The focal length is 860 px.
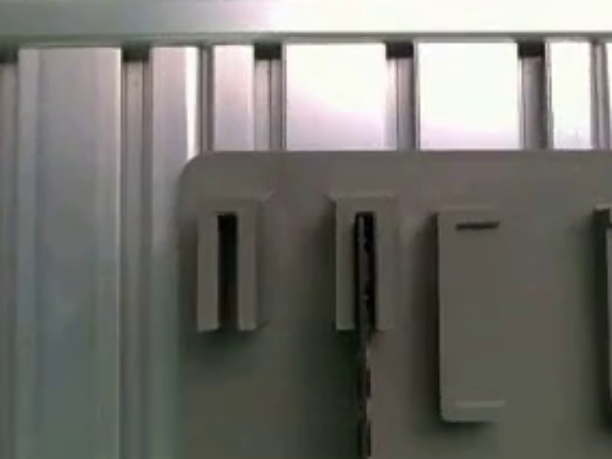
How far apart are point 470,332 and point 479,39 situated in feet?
0.288

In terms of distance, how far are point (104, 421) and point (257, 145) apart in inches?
3.62

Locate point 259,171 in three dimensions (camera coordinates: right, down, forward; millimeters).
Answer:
(-13, -17, 247)

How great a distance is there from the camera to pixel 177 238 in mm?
251

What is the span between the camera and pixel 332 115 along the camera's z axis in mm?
253

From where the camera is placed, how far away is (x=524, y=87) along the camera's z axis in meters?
0.256

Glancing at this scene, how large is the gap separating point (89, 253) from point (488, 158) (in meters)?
0.119

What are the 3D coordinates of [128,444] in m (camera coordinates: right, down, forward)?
(-0.051, 0.062, 0.251)

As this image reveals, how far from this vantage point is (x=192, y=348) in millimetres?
248

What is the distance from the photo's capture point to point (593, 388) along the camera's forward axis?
0.244 m

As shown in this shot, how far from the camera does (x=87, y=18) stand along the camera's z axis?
0.254m

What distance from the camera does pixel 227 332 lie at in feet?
0.810

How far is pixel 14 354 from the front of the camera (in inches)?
9.93

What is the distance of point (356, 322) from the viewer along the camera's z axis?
8.97 inches

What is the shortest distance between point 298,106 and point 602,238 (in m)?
0.095

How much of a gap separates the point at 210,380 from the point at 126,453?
33 millimetres

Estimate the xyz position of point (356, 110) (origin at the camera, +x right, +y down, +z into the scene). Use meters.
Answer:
(0.015, -0.035, 0.253)

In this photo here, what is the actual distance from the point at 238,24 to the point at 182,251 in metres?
0.069
